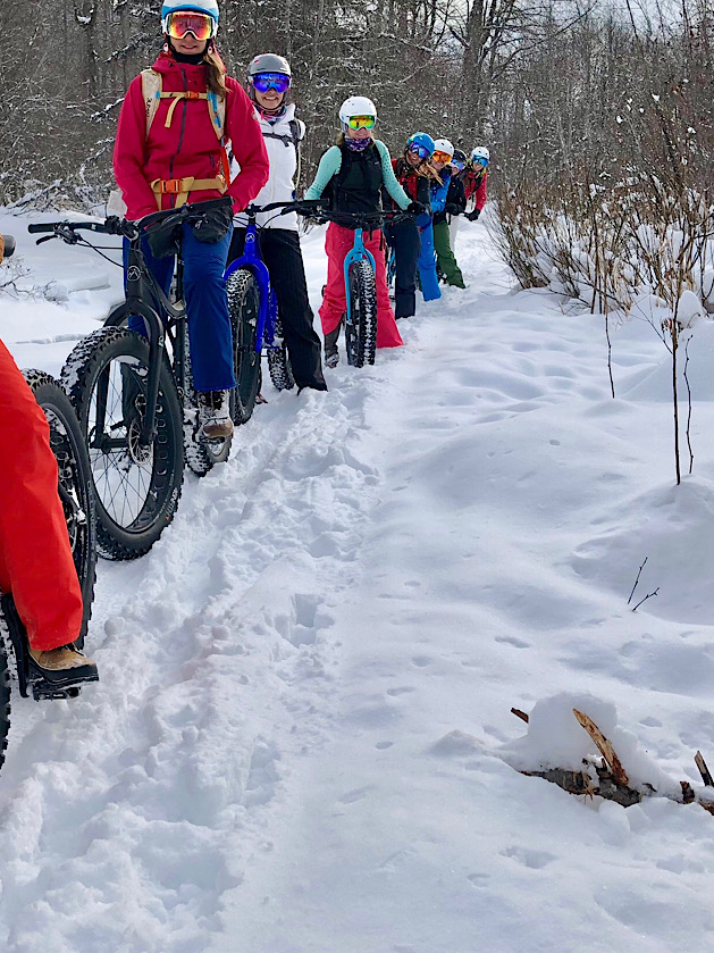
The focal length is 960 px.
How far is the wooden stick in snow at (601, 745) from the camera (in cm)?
180.3
